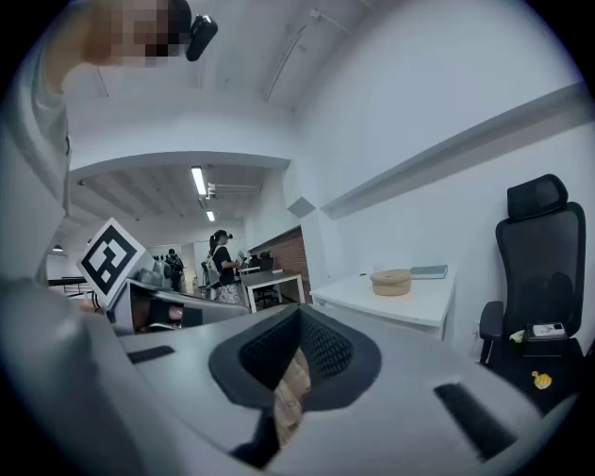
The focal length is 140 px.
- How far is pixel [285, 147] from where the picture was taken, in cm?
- About 154.0 cm from the camera.
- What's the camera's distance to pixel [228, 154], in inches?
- 50.0 in, roughly.
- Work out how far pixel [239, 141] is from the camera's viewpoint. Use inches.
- It's 51.1 in away.
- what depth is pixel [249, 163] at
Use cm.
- It's roughly 150.4 cm from the lens.
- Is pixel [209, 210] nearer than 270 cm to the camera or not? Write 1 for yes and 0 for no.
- 0
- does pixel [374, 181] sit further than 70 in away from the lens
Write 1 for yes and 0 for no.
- 0
